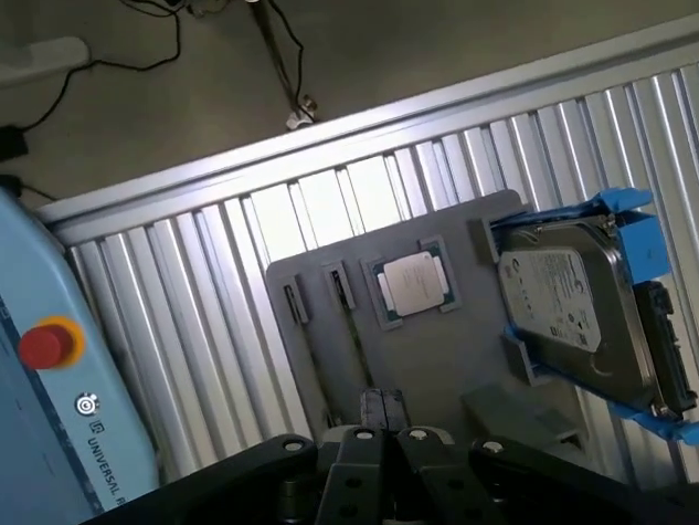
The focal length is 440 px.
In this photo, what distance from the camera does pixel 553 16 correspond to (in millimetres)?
1188

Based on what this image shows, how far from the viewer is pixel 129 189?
34.1 centimetres

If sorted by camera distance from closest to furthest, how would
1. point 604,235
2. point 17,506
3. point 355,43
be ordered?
point 604,235 → point 17,506 → point 355,43

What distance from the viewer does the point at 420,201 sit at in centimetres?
34.7

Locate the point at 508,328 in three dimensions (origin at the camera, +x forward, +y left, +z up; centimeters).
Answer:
(34.1, -12.5, -5.2)

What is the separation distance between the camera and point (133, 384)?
34.5 centimetres

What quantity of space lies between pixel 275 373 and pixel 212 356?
0.171 feet

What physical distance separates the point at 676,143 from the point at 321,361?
337mm

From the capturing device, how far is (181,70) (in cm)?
119.5

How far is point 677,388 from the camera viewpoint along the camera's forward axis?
194 millimetres

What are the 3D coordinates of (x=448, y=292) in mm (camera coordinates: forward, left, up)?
(330, -75, -23)

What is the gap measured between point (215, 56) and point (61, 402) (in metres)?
1.125

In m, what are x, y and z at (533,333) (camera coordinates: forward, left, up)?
(0.303, -0.129, -0.050)

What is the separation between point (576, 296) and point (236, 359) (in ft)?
0.817

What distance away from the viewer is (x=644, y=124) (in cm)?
35.1

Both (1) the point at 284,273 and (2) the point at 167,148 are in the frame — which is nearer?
(1) the point at 284,273

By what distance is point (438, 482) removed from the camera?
0.083 m

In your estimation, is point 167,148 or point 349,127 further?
point 167,148

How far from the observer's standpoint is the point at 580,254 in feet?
0.719

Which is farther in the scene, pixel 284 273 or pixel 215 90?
pixel 215 90

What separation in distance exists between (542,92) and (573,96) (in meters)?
0.025

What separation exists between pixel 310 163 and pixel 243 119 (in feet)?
3.088

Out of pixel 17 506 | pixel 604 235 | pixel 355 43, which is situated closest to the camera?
pixel 604 235
